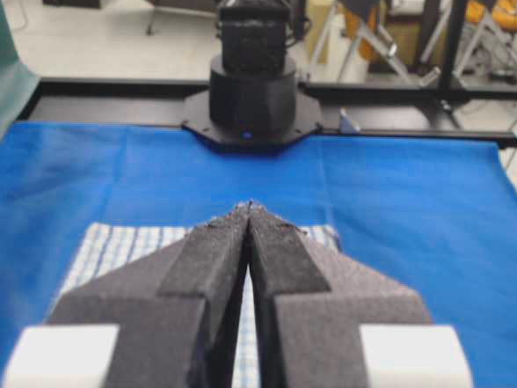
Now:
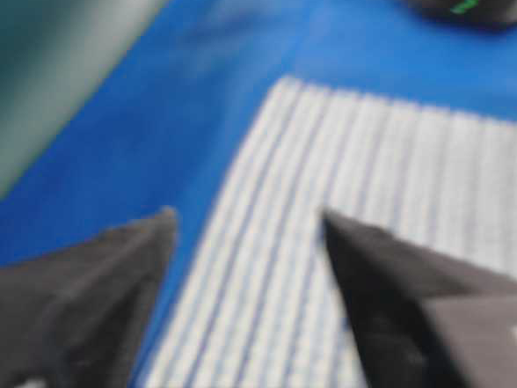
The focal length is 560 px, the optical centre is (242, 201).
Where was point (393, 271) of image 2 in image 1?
on the gripper
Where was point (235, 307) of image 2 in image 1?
out of view
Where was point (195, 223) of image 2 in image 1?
hidden
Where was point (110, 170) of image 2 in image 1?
out of view
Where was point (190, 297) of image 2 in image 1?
out of view
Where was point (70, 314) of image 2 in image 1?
on the gripper
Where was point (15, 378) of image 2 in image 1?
on the gripper
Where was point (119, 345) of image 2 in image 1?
on the gripper
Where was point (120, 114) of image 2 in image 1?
out of view
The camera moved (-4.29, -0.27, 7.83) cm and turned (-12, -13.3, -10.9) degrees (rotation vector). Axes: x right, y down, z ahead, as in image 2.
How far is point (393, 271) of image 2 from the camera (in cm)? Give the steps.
Same point in image 1: it moves with the camera, so can't triangulate
Depth ~ 10.7 cm
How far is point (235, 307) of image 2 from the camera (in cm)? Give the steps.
Same point in image 1: out of view, so can't triangulate
Depth ~ 36.8 cm
